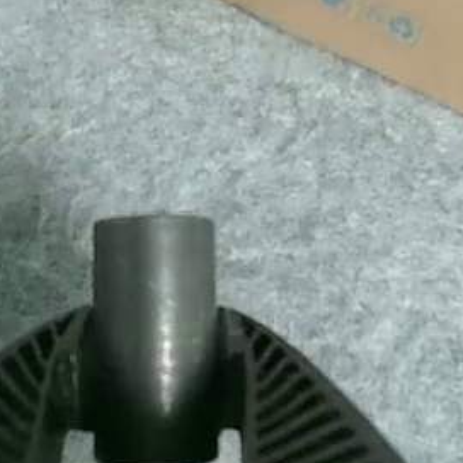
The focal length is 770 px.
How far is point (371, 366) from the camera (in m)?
0.201
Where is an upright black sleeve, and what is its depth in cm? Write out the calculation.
Pixel: (152, 339)
Opposite edges: (85, 342), (220, 342)
Size in the image = 220 - 85 = 135 px
Real size ≈ 2.0 cm
Distance from the camera = focal length × real size / size in the image = 770 × 2.0 / 135 = 11.4 cm
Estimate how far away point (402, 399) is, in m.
0.198
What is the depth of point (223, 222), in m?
0.219
